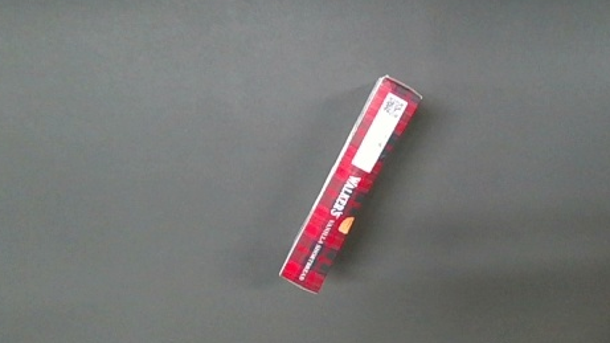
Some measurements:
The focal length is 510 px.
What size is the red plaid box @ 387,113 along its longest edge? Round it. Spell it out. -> Twenty-two centimetres.
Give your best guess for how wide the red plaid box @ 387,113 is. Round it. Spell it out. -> Four centimetres.
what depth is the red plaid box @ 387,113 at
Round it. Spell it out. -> Forty-seven centimetres.
